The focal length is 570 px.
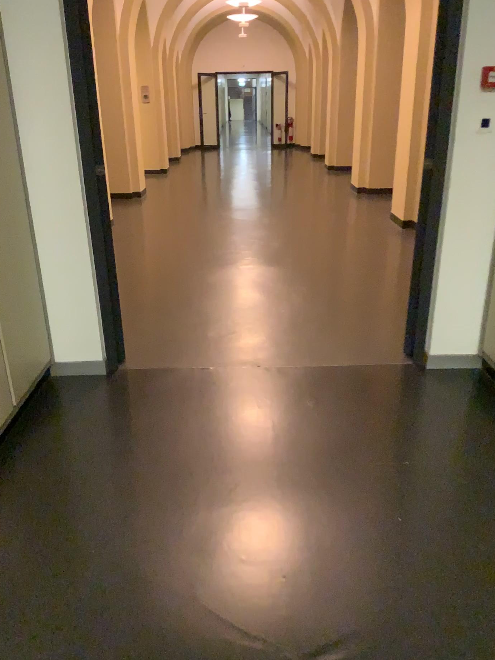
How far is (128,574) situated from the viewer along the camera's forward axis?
5.97ft

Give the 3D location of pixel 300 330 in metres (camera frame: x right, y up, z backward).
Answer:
(0.35, 0.00, -3.72)

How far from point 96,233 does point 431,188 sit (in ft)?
5.69

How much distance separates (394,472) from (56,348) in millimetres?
1886

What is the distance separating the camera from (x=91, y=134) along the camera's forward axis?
8.93ft

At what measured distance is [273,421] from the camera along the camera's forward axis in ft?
8.77

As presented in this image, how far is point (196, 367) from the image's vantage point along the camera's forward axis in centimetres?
323

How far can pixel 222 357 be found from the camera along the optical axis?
3.35 metres

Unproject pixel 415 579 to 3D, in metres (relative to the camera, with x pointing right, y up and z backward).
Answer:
(0.52, -0.78, -1.78)

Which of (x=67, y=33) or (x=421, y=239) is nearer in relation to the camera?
(x=67, y=33)

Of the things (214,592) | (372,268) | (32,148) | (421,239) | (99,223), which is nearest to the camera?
(214,592)

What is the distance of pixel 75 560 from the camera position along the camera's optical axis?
1874 millimetres

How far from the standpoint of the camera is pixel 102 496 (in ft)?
7.15

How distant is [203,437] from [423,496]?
96 centimetres

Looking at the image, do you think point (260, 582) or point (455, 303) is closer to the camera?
point (260, 582)

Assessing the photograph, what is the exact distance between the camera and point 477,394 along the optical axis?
287 centimetres

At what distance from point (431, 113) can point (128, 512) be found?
2304 millimetres

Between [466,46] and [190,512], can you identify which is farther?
[466,46]

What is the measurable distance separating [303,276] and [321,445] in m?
2.48

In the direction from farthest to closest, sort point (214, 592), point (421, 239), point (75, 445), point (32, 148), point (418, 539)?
point (421, 239) → point (32, 148) → point (75, 445) → point (418, 539) → point (214, 592)

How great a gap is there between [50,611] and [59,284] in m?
1.72

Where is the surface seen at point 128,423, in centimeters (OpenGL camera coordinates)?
(-56, -44, -266)

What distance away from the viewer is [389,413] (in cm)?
272
